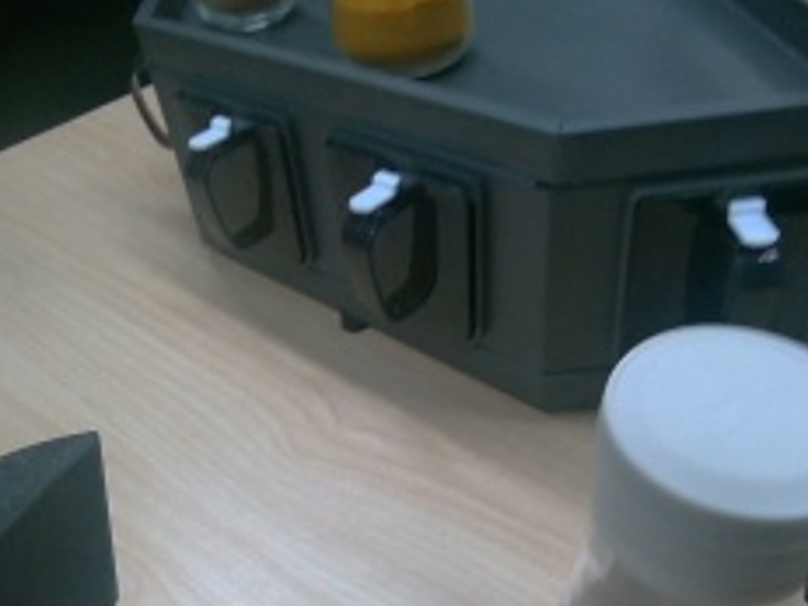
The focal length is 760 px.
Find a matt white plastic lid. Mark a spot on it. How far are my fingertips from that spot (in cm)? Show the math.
Where the fingertips would meet: at (454, 456), depth ~ 11.2 cm
Matt white plastic lid: at (732, 404), depth ~ 16.7 cm
Ahead = object depth - fingertip depth = 16.7 - 11.2 = 5.5 cm
Right of the fingertips ~ 6.5 cm
Down from the fingertips ~ -0.8 cm
Total distance = sqrt(ahead**2 + right**2 + down**2) = sqrt(5.5**2 + 6.5**2 + (-0.8)**2) = 8.6 cm
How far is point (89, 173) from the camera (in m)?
0.604
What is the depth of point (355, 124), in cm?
32.5
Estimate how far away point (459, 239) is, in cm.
31.3
